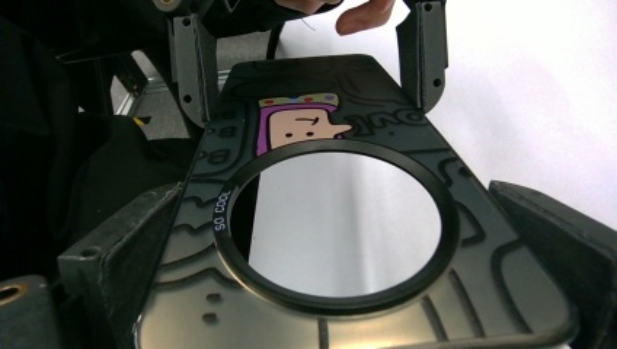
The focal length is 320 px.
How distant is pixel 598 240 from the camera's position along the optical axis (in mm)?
64

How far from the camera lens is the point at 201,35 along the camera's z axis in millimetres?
118

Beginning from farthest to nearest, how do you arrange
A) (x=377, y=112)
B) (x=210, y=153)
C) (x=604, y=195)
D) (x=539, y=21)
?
(x=539, y=21) → (x=604, y=195) → (x=377, y=112) → (x=210, y=153)

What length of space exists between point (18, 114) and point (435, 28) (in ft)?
0.929

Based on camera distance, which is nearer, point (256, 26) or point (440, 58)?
point (440, 58)

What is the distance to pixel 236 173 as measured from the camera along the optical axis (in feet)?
0.272

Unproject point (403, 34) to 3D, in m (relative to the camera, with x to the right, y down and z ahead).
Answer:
(0.039, -0.058, 0.129)

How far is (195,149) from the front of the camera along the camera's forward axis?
344 mm

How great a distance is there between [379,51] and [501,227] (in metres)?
0.285

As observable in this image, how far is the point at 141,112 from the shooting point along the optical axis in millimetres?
1314

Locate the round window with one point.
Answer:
(335,221)

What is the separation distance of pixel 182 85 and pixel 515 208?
0.112 metres

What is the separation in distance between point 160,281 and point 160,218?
2.3 cm

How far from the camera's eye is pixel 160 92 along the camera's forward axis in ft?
4.533

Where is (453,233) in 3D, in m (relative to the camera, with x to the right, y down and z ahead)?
(0.030, 0.012, 0.066)

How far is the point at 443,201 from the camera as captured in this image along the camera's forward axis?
0.073m

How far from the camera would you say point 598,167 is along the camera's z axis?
20.9cm

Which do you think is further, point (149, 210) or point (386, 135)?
point (386, 135)
